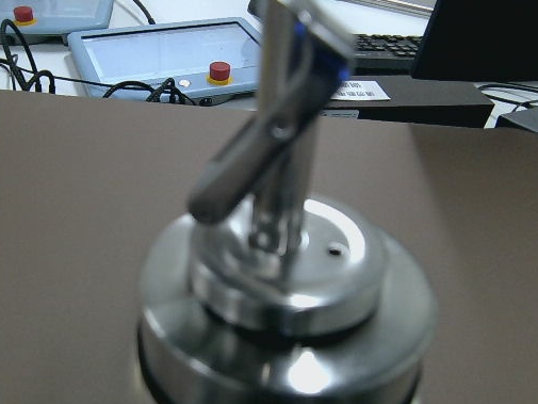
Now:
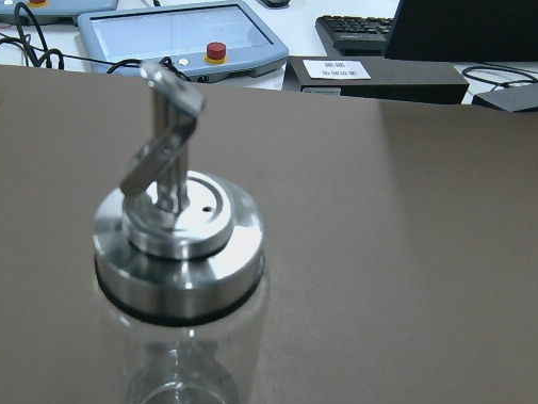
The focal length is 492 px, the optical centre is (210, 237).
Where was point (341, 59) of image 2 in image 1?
[355, 78]
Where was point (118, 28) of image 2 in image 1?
[112, 47]
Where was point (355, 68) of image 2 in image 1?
[371, 88]
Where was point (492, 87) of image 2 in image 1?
[514, 107]
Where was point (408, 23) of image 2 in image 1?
[439, 40]
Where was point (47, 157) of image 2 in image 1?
[40, 197]
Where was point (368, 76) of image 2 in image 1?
[386, 96]
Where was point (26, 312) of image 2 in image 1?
[18, 402]
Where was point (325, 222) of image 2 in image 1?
hidden
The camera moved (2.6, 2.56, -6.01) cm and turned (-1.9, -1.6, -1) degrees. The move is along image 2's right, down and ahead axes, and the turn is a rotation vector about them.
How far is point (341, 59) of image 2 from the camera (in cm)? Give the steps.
Match in image 1: (355, 78)
Lens distortion: small
Without the rotation = (355, 78) rotated by (1.9, 1.6, 1) degrees = (375, 61)
Parallax in x = 375 - 341 = 34 px
Pixels from centre = 375 - 210 = 165 px
Depth = (focal length × move right - pixels from centre × move ahead) / parallax = (492 × 2.6 - 165 × (-6.01)) / 34 = (1279.2 - (-991.65)) / 34 = 2270.85 / 34 = 66.8 cm
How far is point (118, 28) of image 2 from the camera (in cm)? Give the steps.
Match in image 1: (112, 47)
Lens distortion: small
Without the rotation = (112, 47) rotated by (1.9, 1.6, 1) degrees = (128, 27)
Parallax in x = 128 - 118 = 10 px
Pixels from centre = 128 - 210 = -82 px
Depth = (focal length × move right - pixels from centre × move ahead) / parallax = (492 × 2.6 - (-82) × (-6.01)) / 10 = (1279.2 - 492.82) / 10 = 786.38 / 10 = 78.6 cm
